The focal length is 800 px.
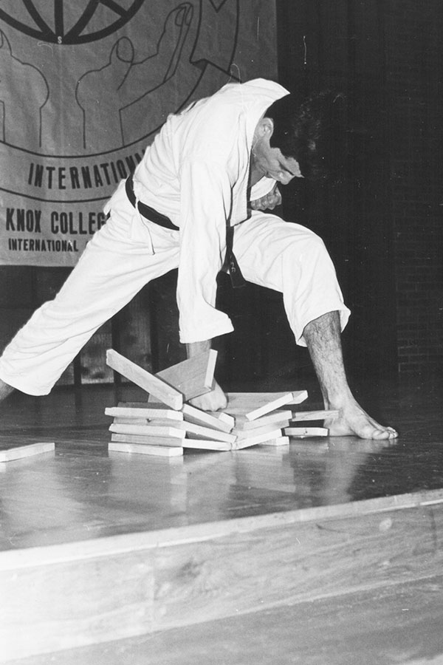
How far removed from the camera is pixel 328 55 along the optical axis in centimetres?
641

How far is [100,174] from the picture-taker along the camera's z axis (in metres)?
5.03

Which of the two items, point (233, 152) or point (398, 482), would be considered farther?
point (233, 152)

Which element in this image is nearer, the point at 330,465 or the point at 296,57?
the point at 330,465

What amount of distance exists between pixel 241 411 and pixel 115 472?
53 centimetres

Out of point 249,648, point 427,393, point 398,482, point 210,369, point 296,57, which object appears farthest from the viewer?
point 296,57

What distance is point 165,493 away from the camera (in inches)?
62.1

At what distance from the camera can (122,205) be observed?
2.62 metres

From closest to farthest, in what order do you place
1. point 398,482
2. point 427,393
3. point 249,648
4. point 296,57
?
point 249,648 → point 398,482 → point 427,393 → point 296,57

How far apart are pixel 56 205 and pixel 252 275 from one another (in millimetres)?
2772

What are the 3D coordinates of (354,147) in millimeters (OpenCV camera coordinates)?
(1087, -1509, 6562)

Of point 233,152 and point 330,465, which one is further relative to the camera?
point 233,152

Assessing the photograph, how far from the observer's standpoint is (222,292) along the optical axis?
6336mm

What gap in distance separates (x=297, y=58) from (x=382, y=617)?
5669 mm

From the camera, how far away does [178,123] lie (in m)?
2.41

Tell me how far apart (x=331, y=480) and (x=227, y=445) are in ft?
1.96

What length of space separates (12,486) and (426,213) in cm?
562

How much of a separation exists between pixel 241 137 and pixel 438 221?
4.96 meters

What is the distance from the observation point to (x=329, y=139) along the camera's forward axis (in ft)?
7.13

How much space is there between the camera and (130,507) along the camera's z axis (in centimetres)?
145

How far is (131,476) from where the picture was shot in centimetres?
182

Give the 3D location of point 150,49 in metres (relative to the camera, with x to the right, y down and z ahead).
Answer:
(-0.45, -1.80, 5.12)

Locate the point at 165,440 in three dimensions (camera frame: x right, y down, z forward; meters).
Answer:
(-0.15, 0.30, 2.21)
